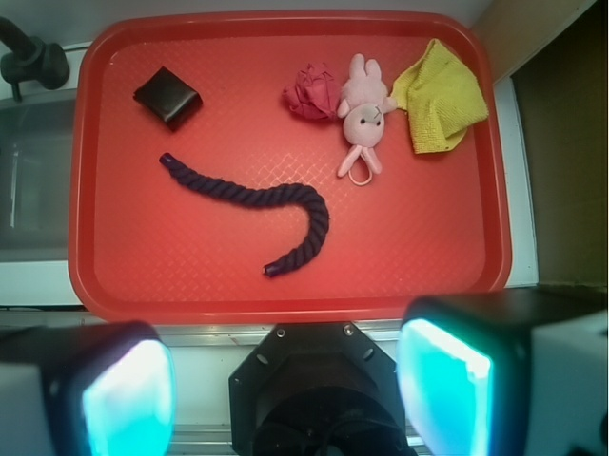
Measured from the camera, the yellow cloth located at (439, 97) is 28 cm away.
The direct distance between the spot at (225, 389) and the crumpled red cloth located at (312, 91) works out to 28 cm.
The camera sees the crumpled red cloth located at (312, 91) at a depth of 27 cm.
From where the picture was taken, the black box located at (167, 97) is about 28 cm away.
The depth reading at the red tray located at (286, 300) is 29 cm.
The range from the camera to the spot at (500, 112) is 31 cm.
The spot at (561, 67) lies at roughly 25 cm from the camera.
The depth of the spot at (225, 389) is 28 cm.
